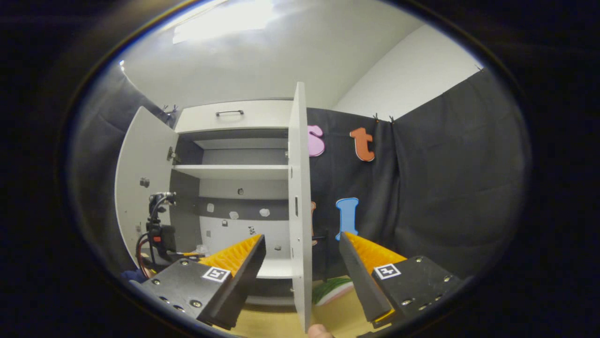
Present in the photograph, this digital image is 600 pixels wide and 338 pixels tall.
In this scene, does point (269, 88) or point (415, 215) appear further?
point (269, 88)

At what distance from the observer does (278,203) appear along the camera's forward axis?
761 millimetres

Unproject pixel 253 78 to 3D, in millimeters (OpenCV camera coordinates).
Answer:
(-584, -1308, 1459)

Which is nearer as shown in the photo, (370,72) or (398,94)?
(398,94)

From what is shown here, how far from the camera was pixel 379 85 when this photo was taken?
1.16 m

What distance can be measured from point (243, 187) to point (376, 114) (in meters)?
1.13

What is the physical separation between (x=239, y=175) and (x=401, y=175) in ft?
3.24

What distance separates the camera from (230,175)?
1.950 feet

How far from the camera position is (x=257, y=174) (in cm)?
58.6

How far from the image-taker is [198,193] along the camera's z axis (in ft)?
2.19

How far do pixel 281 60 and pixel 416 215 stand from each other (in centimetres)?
201.6

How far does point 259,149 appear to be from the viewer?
752 mm

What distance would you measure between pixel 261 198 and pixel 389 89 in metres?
1.48

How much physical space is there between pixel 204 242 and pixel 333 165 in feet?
3.01

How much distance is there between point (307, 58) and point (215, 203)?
1767mm

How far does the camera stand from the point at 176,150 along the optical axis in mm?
439

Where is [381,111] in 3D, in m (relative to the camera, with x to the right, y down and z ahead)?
(0.753, -0.647, 1.165)

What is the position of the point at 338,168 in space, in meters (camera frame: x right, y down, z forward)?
(0.229, -0.029, 0.894)

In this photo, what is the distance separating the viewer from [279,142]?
0.66 m

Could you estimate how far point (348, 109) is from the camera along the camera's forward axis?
1762 mm

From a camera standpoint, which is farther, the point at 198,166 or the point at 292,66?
the point at 292,66

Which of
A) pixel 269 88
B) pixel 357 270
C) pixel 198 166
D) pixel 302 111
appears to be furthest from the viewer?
pixel 269 88

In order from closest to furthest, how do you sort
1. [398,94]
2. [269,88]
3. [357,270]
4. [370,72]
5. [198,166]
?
1. [357,270]
2. [198,166]
3. [398,94]
4. [370,72]
5. [269,88]
